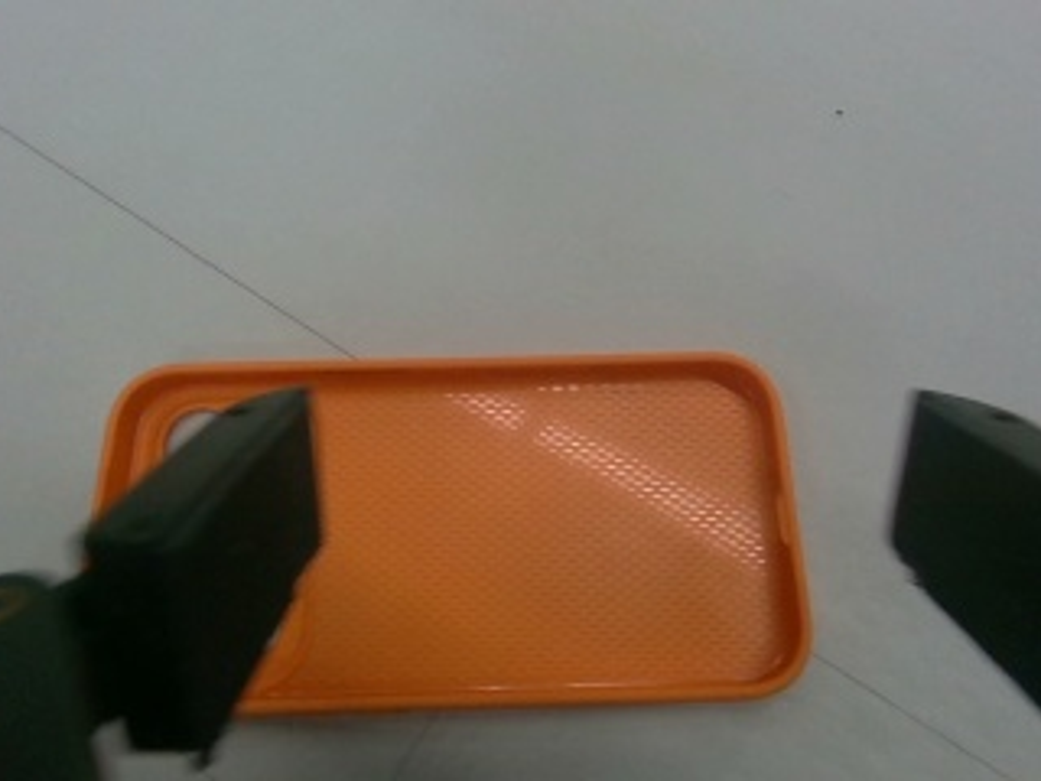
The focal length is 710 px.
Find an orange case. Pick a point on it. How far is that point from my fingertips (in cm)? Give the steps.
Where the fingertips would meet: at (594, 431), depth ≈ 11.2 cm
Orange case: at (557, 564), depth ≈ 15.9 cm
Forward = object depth − fingertip depth = 15.9 − 11.2 = 4.7 cm
Right of the fingertips ≈ -0.5 cm
Down from the fingertips ≈ 3.3 cm
Total distance = √(forward² + right² + down²) = √(4.7² + (-0.5)² + 3.3²) = 5.8 cm
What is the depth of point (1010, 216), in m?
0.185
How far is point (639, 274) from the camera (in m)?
0.183
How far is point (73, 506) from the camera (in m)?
0.168
